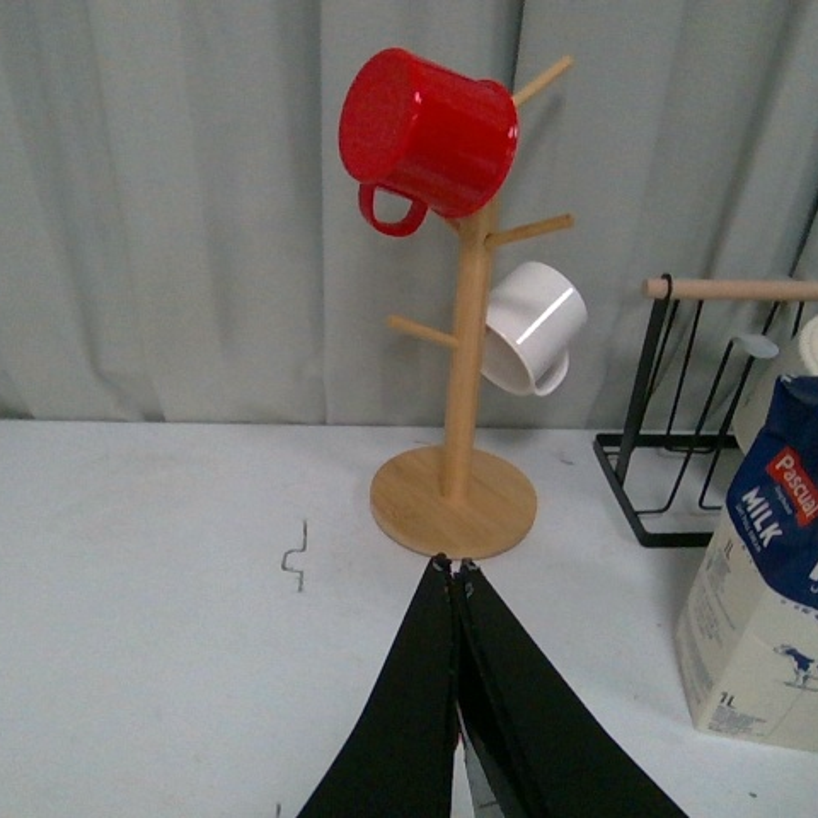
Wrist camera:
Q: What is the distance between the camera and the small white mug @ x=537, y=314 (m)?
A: 0.449 m
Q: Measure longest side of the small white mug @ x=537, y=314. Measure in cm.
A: 9.1 cm
